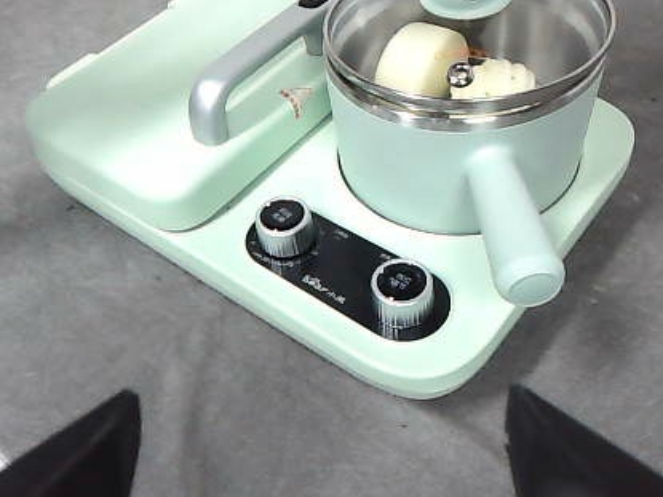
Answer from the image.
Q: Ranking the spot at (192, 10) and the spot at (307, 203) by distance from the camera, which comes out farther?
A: the spot at (192, 10)
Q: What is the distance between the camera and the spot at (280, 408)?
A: 420mm
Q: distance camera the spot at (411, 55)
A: 403mm
